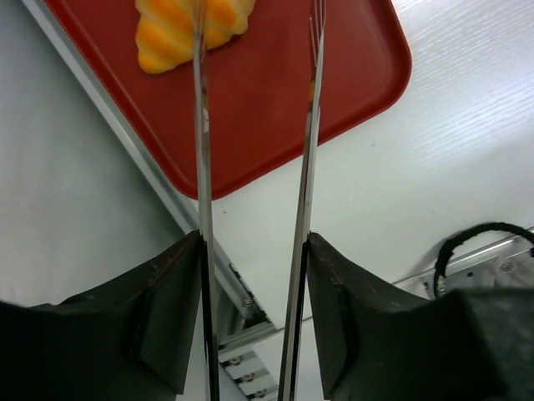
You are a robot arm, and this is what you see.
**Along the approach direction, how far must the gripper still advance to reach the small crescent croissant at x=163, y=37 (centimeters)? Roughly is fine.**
16 centimeters

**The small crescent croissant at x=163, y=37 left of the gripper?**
yes

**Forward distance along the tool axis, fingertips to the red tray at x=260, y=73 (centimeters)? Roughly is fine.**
17 centimeters

